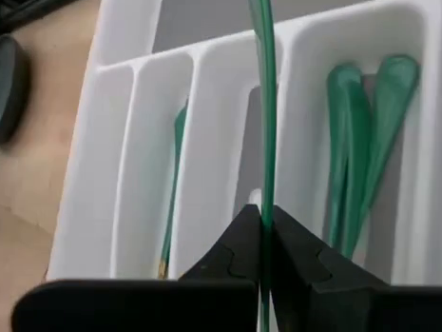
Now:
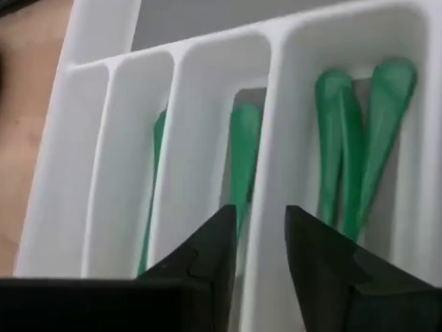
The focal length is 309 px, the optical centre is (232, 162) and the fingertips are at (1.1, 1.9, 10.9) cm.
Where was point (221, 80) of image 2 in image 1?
[237, 78]
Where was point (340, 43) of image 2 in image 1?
[347, 42]
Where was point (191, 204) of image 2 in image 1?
[210, 203]
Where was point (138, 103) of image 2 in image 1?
[159, 101]
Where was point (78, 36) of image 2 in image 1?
[105, 38]
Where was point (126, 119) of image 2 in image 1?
[149, 117]
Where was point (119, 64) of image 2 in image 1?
[143, 65]
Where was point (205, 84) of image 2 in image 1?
[222, 82]
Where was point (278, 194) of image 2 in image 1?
[288, 189]
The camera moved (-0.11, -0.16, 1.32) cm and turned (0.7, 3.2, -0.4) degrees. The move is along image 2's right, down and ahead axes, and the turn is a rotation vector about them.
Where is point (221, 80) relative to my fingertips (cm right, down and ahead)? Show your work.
In image 1: (237, 78)
Lens distortion: small
Corrected for the turn = (237, 78) rotated by (-0.7, -3.2, 0.4) degrees = (220, 82)
Parallax in y = 82 - 80 = 2 px, too small to triangulate
Depth ~ 18.1 cm
Right of the camera = (x - centre x) * depth / focal length = (221 - 232) * 18.1 / 309 = -0.6 cm
Down from the camera = (y - centre y) * depth / focal length = (80 - 162) * 18.1 / 309 = -4.8 cm
Offset = (right, down, depth) - fingertips = (-0.6, -4.8, 18.1) - (1.1, 1.9, 10.9) = (-1.7, -6.7, 7.2) cm
Between the fingers? no
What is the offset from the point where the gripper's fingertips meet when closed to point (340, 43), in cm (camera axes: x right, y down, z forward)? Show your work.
In image 1: (347, 42)
Lens distortion: small
Corrected for the turn = (347, 42) rotated by (-0.7, -3.2, 0.4) degrees = (328, 49)
Parallax in x = 328 - 340 = -12 px
Pixels from centre = 328 - 232 = 96 px
Depth = (focal length * move right - pixels from centre * move ahead) / parallax = (309 * (-0.11) - 96 * 1.32) / (-12) = (-33.99 - 126.72) / (-12) = -160.71 / (-12) = 13.4 cm
Right of the camera = (x - centre x) * depth / focal length = (340 - 232) * 13.4 / 309 = 4.7 cm
Down from the camera = (y - centre y) * depth / focal length = (43 - 162) * 13.4 / 309 = -5.2 cm
Offset = (right, down, depth) - fingertips = (4.7, -5.2, 13.4) - (1.1, 1.9, 10.9) = (3.6, -7.1, 2.5) cm
Between the fingers? no
